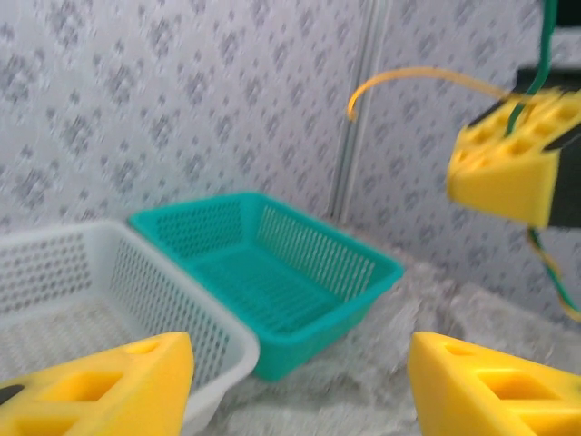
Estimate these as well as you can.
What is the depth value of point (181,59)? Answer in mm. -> 520 mm
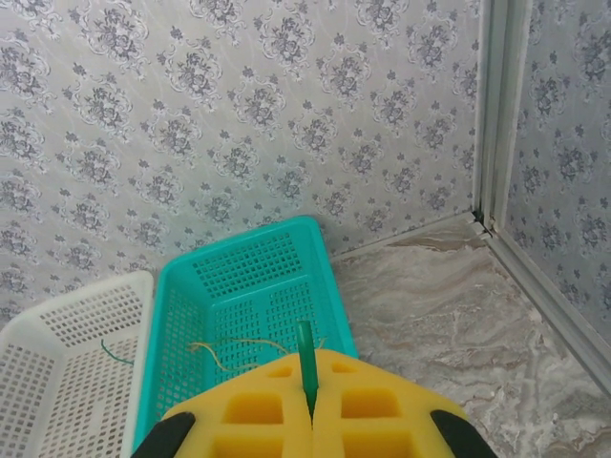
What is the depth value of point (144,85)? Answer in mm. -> 433 mm
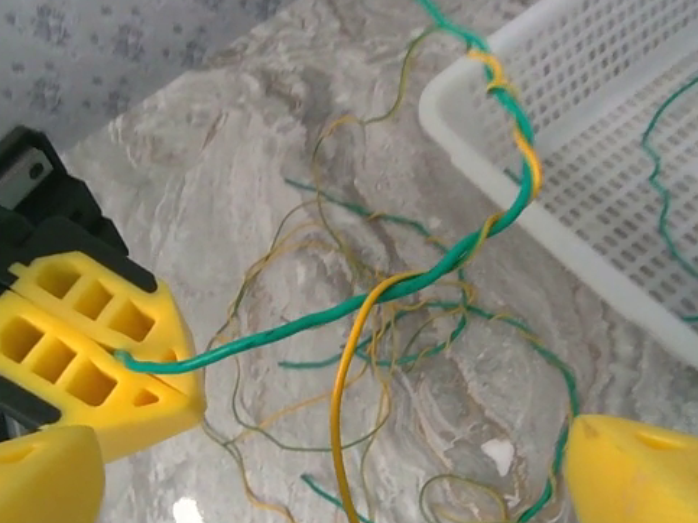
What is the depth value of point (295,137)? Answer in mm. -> 538 mm
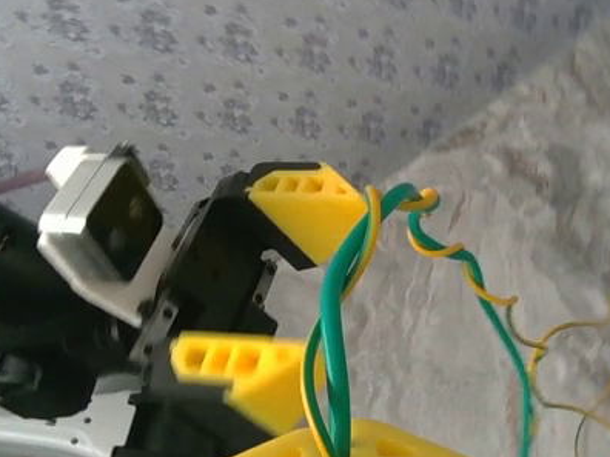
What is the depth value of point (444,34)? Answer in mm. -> 705 mm
